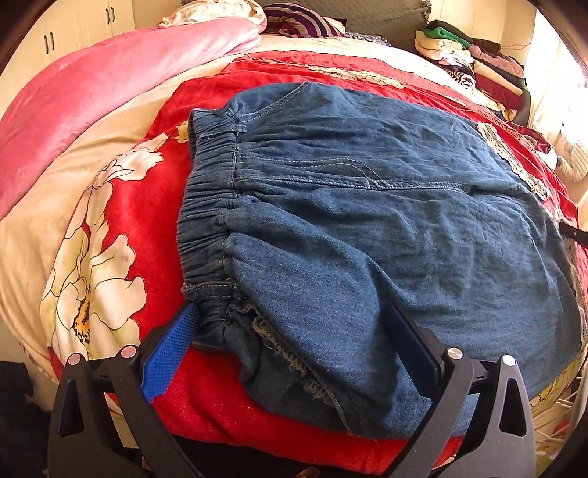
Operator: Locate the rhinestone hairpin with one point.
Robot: No rhinestone hairpin in view, so I can't say.
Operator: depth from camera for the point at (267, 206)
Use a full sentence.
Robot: The photo places the point at (267, 206) at a depth of 0.110 m.
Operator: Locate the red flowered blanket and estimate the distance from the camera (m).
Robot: (154, 206), 0.135 m
